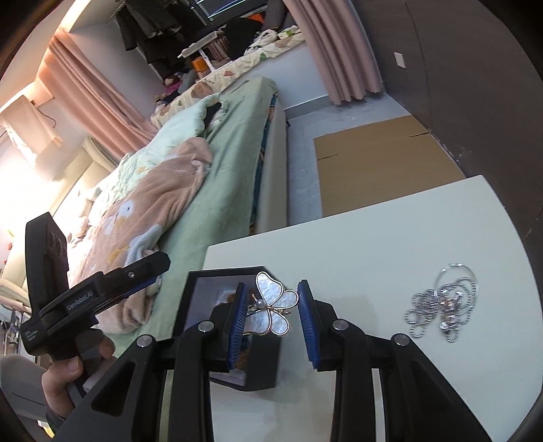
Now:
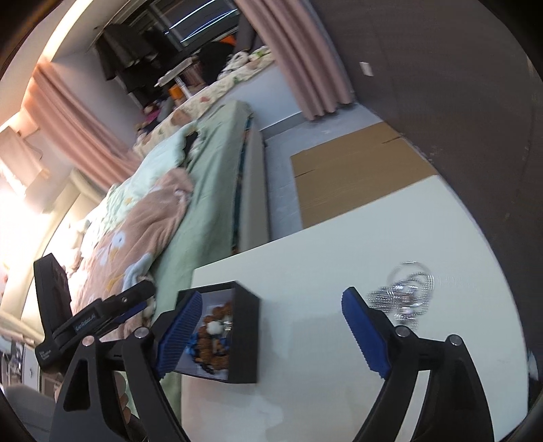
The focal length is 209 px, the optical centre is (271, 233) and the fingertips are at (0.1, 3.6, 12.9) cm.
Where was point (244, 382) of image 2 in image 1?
[261, 387]
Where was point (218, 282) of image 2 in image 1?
[239, 265]
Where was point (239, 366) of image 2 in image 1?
[259, 368]
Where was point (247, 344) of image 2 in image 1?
[269, 343]
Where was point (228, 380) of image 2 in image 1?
[245, 386]
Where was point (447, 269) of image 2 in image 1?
[489, 276]
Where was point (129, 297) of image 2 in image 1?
[137, 272]
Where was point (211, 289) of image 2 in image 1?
[231, 273]
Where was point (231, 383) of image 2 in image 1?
[246, 390]
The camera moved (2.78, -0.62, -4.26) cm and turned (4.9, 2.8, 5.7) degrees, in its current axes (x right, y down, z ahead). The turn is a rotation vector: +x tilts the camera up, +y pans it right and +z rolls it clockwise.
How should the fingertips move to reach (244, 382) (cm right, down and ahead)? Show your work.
In image 1: (261, 387)
Lens distortion: significant, but it mostly cancels in the depth
Without the rotation = (261, 387) rotated by (-4.9, -2.8, -5.7) degrees = (267, 418)
Shift in y = 418 - 382 = 36 px
Pixels from centre = 418 - 233 = 185 px
Depth = (focal length * move down - pixels from centre * move ahead) / shift = (209 * (-0.62) - 185 * (-4.26)) / 36 = (-129.58 - (-788.1)) / 36 = 658.52 / 36 = 18.3 cm
Right of the camera ~ -2.9 cm
Down from the camera ~ 16.2 cm
Offset = (right, down, depth) - fingertips = (-2.9, 16.2, 18.3) - (0.1, 3.6, 12.9) = (-3.0, 12.6, 5.4) cm
Is that point where the fingertips would close? no
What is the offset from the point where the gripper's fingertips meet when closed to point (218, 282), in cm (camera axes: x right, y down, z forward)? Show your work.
In image 1: (239, 265)
Lens distortion: too large to triangulate
Depth ~ 33.0 cm
Right of the camera ~ -8.8 cm
Down from the camera ~ 8.0 cm
Offset = (right, down, depth) - fingertips = (-8.8, 8.0, 33.0) - (0.1, 3.6, 12.9) = (-8.9, 4.4, 20.1) cm
Is that point where the fingertips would close? no
